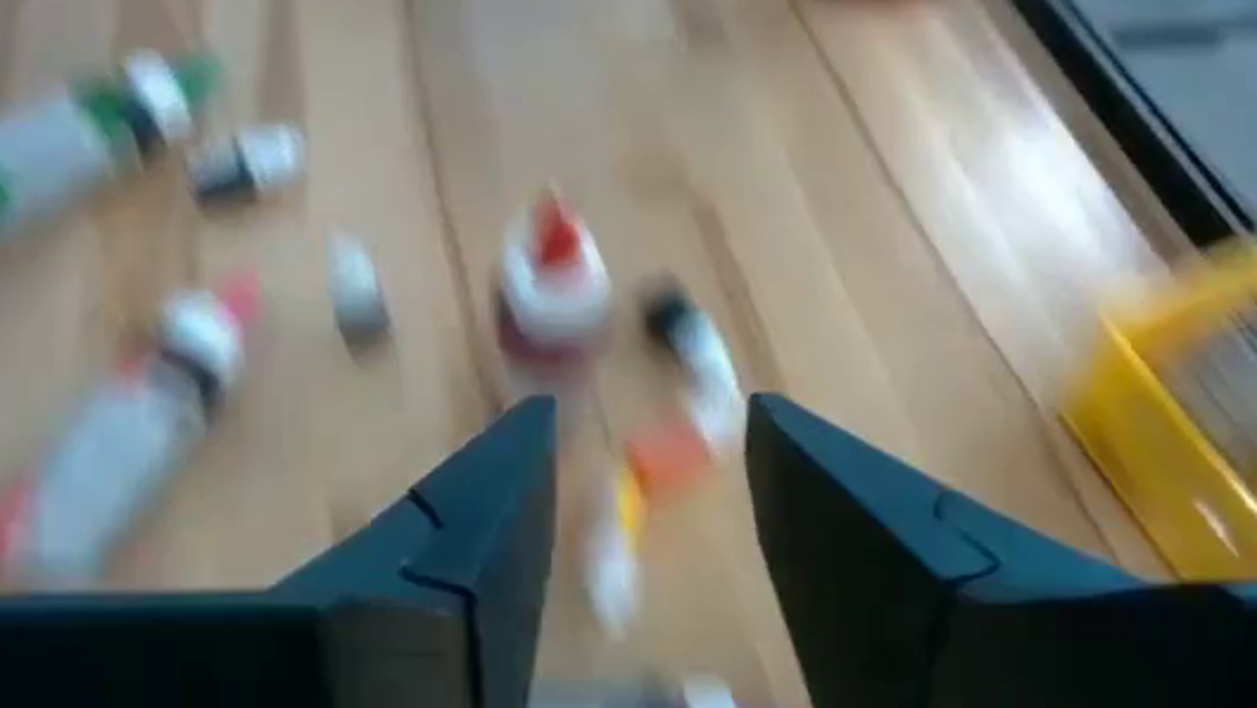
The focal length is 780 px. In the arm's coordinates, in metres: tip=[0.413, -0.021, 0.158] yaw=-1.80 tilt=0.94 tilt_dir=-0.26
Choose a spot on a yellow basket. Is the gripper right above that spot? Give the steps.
Yellow basket: at (1255, 523)
Spot straight below the gripper: (599, 643)
Offset right in the picture ≈ 0.202 m
Offset up in the picture ≈ 0.030 m
Picture right, in the arm's axes = (cos(yaw), sin(yaw)) = (cos(-1.80), sin(-1.80)) = (-0.227, -0.974)
Picture up, in the arm's axes = (-sin(yaw), cos(yaw)) = (0.974, -0.227)
Move = offset right * picture right + offset up * picture up = 0.202 * (-0.227, -0.974) + 0.030 * (0.974, -0.227) = (-0.017, -0.204) m
New position = tip + move = (0.413, -0.021) + (-0.017, -0.204) = (0.396, -0.225) m
Distance to move = sqrt((-0.017)^2 + (-0.204)^2) = 0.205 m
Lined up (within 0.02 m)? 0.205 >= 0.02, so no
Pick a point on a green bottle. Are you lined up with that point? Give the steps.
Green bottle: at (79, 138)
Spot straight below the gripper: (599, 643)
Offset right in the picture ≈ -0.208 m
Offset up in the picture ≈ 0.173 m
Picture right, in the arm's axes = (cos(yaw), sin(yaw)) = (cos(-1.80), sin(-1.80)) = (-0.227, -0.974)
Picture up, in the arm's axes = (-sin(yaw), cos(yaw)) = (0.974, -0.227)
Move = offset right * picture right + offset up * picture up = -0.208 * (-0.227, -0.974) + 0.173 * (0.974, -0.227) = (0.216, 0.163) m
New position = tip + move = (0.413, -0.021) + (0.216, 0.163) = (0.629, 0.142) m
Distance to move = sqrt(0.216^2 + 0.163^2) = 0.271 m
Lined up (within 0.02 m)? 0.271 >= 0.02, so no
